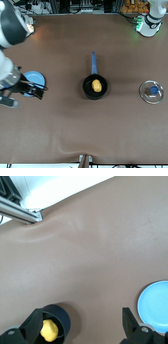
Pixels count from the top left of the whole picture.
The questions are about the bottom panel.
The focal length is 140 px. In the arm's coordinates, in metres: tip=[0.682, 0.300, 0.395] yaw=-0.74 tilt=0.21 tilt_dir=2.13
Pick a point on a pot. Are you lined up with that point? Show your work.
Pot: at (61, 318)
Spot straight below the gripper: (107, 269)
Gap right in the picture: about -0.175 m
Gap up in the picture: about -0.184 m
Picture right, in the arm's axes = (cos(yaw), sin(yaw)) = (cos(-0.74), sin(-0.74)) = (0.738, -0.674)
Picture up, in the arm's axes = (-sin(yaw), cos(yaw)) = (0.674, 0.738)
Move = gap right * picture right + gap up * picture up = -0.175 * (0.738, -0.674) + (-0.184) * (0.674, 0.738) = (-0.253, -0.018) m
Goal = tip + move = (0.682, 0.300) + (-0.253, -0.018) = (0.429, 0.282) m
Distance to move = sqrt((-0.253)^2 + (-0.018)^2) = 0.254 m
Lined up (within 0.02 m)? 0.254 >= 0.02, so no
